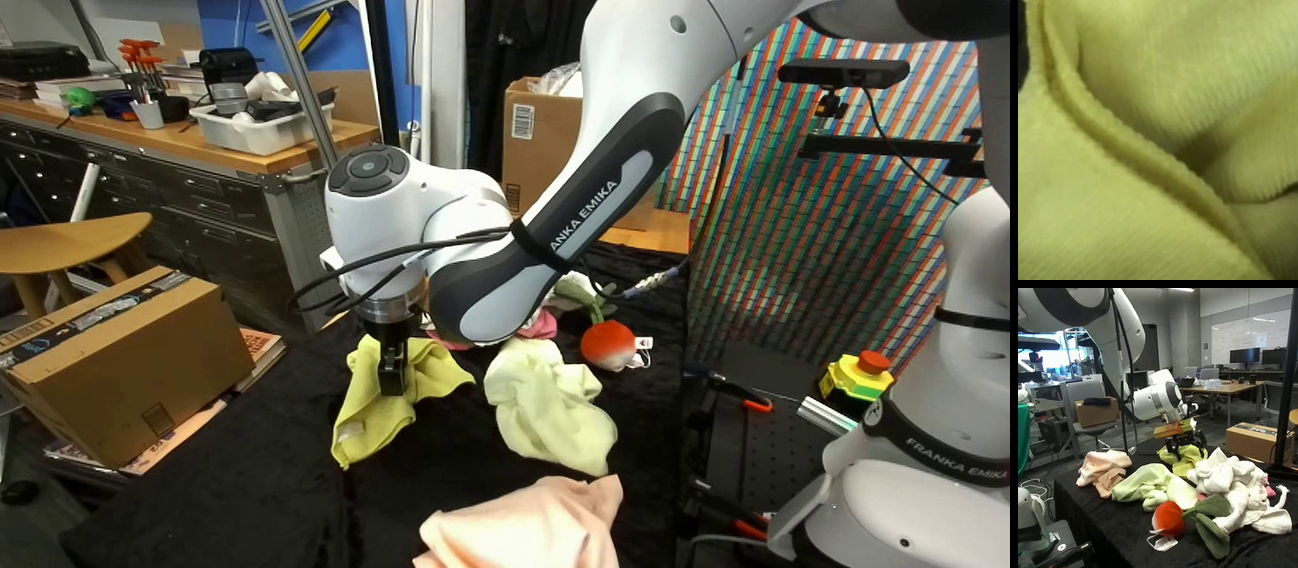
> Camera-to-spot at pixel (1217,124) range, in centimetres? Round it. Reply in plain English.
I'd estimate 16 centimeters.
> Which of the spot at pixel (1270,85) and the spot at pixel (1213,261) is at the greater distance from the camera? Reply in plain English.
Probably the spot at pixel (1270,85).
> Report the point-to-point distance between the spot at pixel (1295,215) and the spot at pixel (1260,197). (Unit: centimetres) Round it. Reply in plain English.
About 1 centimeter.
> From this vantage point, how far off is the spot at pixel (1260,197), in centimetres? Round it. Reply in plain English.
16 centimeters, roughly.
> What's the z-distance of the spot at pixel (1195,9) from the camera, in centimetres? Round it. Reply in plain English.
Estimated at 15 centimeters.
